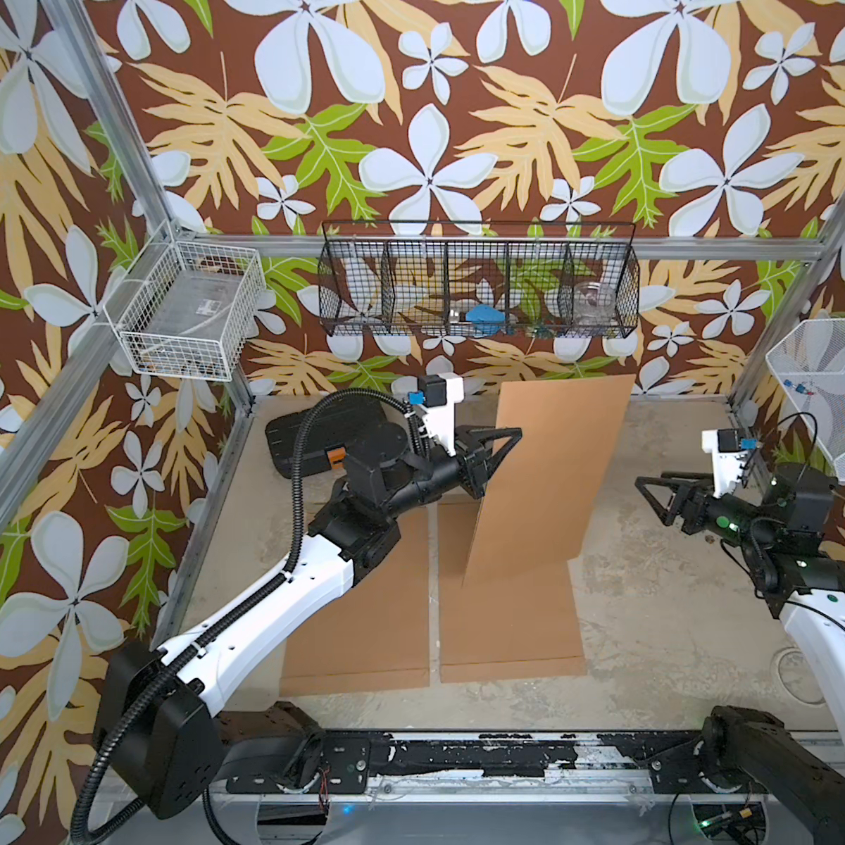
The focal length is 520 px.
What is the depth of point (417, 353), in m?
1.177
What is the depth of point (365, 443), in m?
0.542
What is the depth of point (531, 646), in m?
0.873
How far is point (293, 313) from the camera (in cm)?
109.2
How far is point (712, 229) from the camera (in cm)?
94.6
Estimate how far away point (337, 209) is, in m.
0.909
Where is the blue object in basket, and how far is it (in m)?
(486, 320), 0.958 m
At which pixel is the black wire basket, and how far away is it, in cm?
(493, 279), 101.1 cm
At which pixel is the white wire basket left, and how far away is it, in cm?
(213, 300), 88.7 cm
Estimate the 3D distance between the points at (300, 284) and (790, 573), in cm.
94.9
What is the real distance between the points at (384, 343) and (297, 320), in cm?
19.0
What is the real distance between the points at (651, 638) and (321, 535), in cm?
61.4
